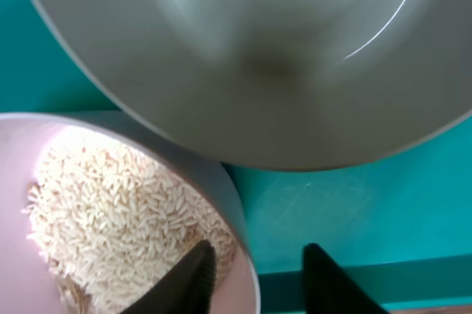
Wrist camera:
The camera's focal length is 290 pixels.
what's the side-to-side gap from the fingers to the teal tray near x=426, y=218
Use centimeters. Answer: right 7.6 cm
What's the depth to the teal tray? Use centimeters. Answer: roughly 13.2 cm
